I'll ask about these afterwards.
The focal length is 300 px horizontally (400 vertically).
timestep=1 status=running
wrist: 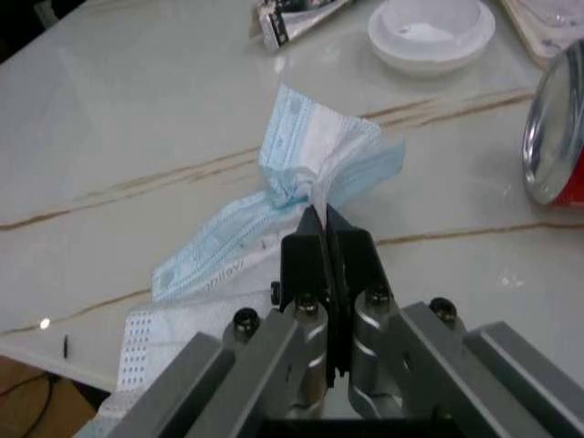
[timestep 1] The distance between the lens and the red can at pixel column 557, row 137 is 130 millimeters.
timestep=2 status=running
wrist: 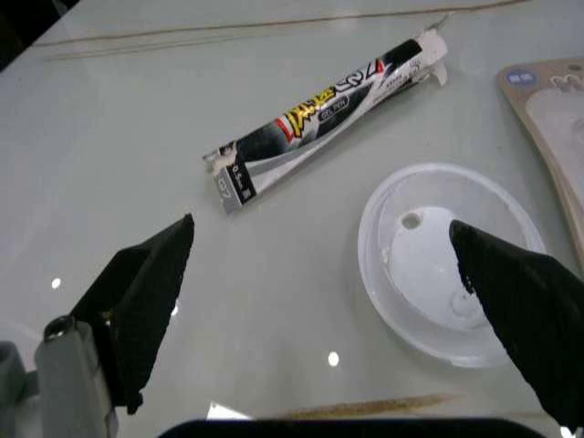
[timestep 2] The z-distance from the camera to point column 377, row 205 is 176 millimeters.
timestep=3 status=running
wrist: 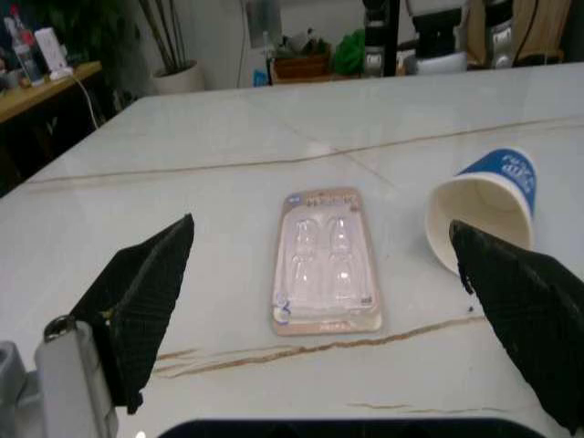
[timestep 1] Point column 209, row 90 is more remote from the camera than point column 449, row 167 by 98 millimeters.
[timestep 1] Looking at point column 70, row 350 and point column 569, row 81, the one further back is point column 70, row 350.
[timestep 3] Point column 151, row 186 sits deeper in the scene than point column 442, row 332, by 259 millimeters.
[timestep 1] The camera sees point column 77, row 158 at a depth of 252 millimeters.
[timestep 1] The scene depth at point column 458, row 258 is 147 millimeters.
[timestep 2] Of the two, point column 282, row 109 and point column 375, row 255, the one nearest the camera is point column 375, row 255.
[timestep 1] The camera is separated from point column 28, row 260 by 195 millimeters.
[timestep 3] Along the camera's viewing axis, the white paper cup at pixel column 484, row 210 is 274 millimeters out.
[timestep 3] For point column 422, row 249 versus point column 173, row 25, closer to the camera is point column 422, row 249.
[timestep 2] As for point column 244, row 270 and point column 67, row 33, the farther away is point column 67, row 33.
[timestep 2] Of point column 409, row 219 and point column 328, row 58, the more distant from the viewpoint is point column 328, row 58.
